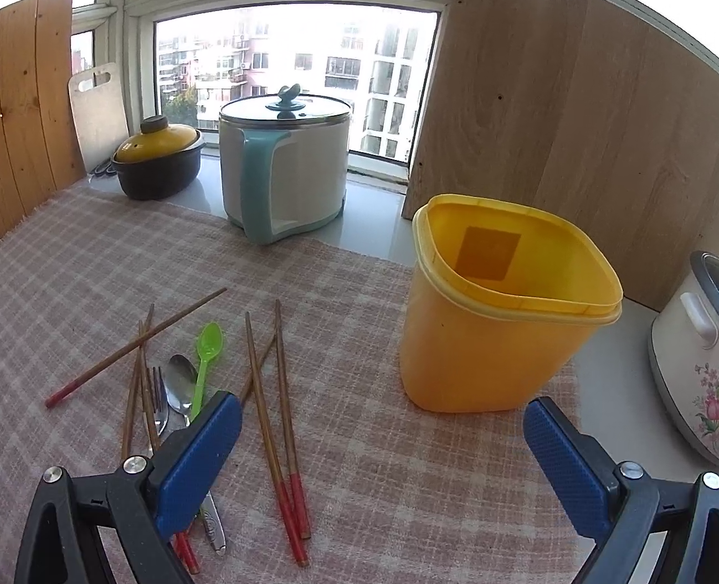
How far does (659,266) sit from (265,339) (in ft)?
1.837

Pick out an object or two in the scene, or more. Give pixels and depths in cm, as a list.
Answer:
- green plastic spoon [206, 359]: 26.7 cm
- metal spoon [181, 387]: 24.5 cm
- yellow lid [157, 141]: 42.3 cm
- empty yellow plastic container [499, 309]: 16.0 cm
- white-and-teal cooker [289, 165]: 34.6 cm
- checked cloth [378, 492]: 21.0 cm

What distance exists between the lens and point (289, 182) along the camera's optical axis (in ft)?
1.185

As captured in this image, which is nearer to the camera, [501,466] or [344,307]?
[501,466]

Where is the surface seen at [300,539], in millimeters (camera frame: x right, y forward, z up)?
(-41, 175, -159)

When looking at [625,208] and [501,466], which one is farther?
[625,208]

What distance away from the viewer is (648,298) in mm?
404

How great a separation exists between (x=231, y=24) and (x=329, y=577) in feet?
2.666

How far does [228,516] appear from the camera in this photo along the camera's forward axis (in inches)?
7.22

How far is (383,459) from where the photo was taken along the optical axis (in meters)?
0.230

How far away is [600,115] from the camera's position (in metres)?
0.316

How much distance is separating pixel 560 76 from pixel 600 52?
0.076m

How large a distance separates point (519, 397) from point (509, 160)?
309mm

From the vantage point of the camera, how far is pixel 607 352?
1.084ft

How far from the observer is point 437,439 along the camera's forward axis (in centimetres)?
24.5

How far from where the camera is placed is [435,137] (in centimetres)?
41.5

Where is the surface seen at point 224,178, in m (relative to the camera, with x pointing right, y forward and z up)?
(-0.173, 0.392, 0.143)

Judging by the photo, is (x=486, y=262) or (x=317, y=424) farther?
(x=486, y=262)
